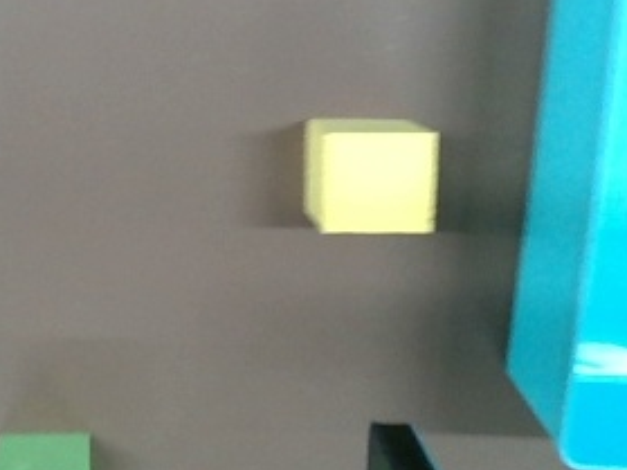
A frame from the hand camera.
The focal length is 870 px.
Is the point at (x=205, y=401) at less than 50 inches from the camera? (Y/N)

Y

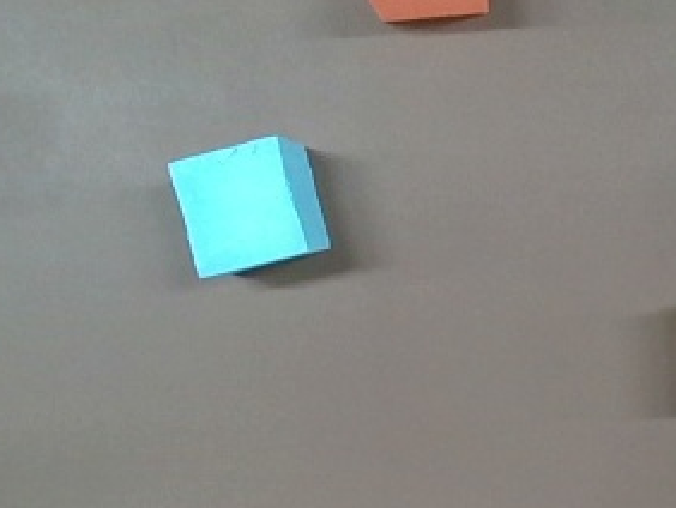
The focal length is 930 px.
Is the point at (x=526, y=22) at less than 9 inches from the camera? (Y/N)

N

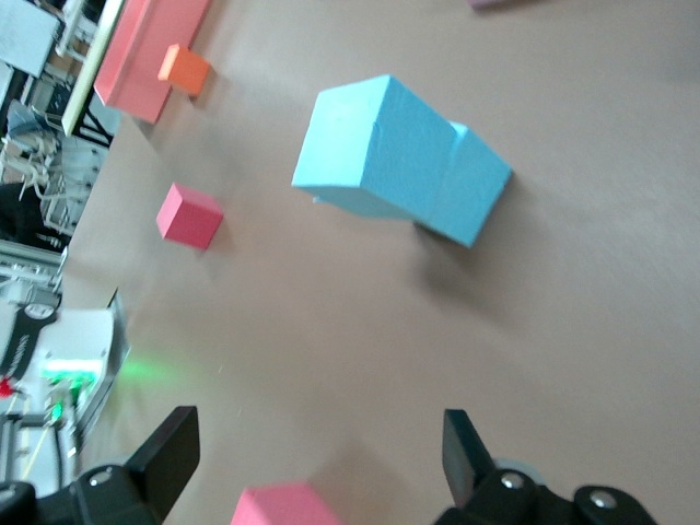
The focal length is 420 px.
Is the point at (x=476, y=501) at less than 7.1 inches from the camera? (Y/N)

Y

